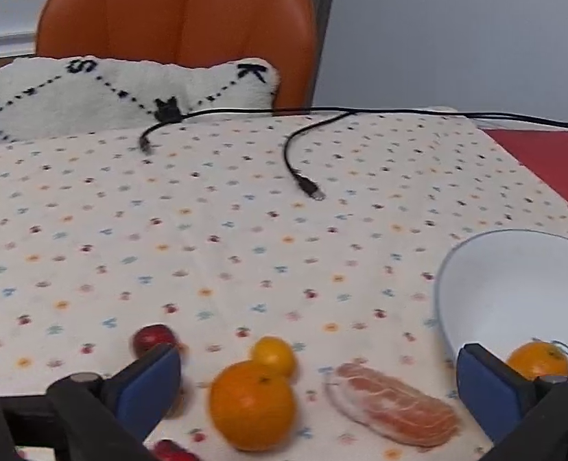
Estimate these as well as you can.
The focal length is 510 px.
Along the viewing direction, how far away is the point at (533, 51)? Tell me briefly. 100.1 cm from the camera.
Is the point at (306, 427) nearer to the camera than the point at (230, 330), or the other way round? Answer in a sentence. The point at (306, 427) sits closer.
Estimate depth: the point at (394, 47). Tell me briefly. 145.3 cm.
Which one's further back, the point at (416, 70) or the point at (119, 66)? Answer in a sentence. I'd go with the point at (416, 70).
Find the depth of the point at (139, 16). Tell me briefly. Approximately 80.9 cm.
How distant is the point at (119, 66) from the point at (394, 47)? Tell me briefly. 96.2 cm
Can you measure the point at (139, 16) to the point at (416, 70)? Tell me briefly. Around 85.8 cm, point to point.
